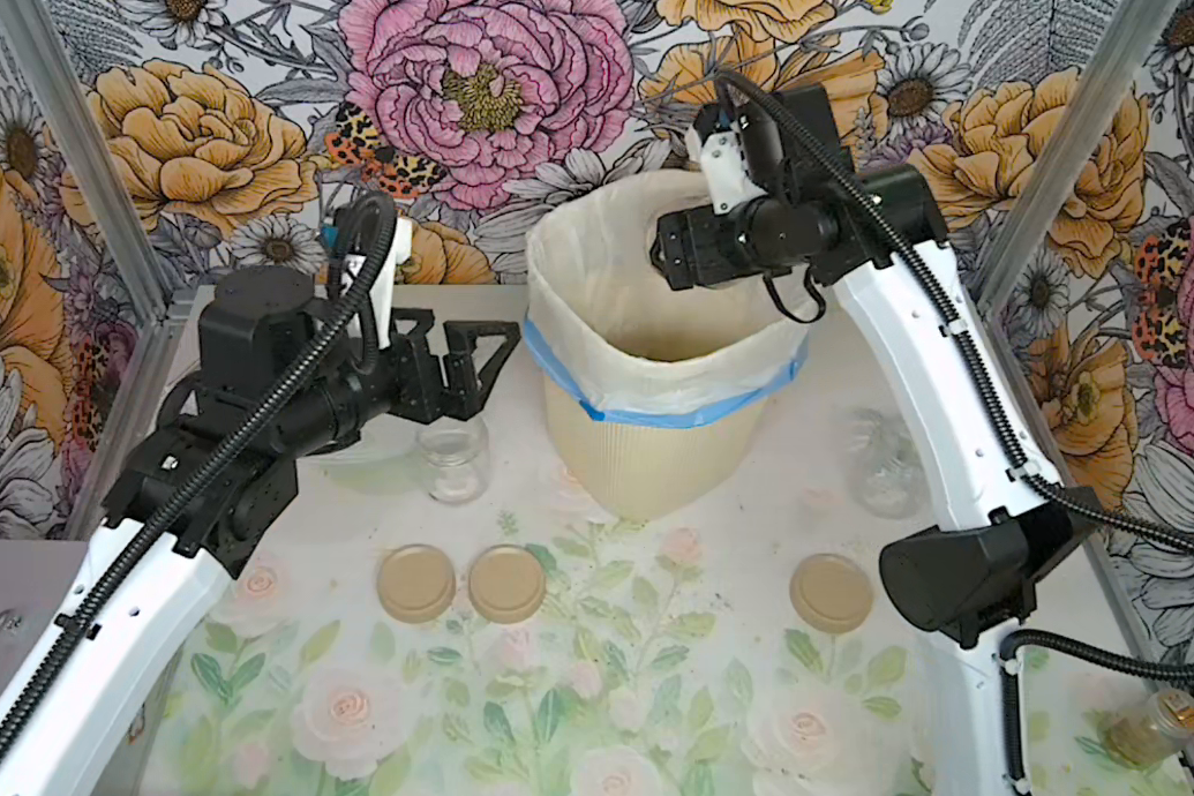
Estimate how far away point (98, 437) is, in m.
1.130
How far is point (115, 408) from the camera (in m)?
1.175
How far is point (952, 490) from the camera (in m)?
0.549
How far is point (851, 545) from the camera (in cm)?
98.9
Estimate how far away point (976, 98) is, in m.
1.048
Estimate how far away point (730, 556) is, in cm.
98.8
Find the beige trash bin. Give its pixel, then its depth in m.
(626, 468), 0.849 m
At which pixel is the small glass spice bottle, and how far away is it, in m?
(1151, 726), 0.789 m
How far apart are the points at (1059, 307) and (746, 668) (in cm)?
64.0
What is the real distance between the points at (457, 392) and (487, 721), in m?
0.422
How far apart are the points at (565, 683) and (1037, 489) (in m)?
0.512
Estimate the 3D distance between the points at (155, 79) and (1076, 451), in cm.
120.3
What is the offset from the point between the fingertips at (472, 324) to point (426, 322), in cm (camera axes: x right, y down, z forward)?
-3.9, -0.3, 2.5
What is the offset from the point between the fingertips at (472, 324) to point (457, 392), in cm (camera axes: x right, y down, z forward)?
-0.4, 5.1, -8.5
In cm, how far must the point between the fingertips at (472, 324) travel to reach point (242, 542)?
25.8
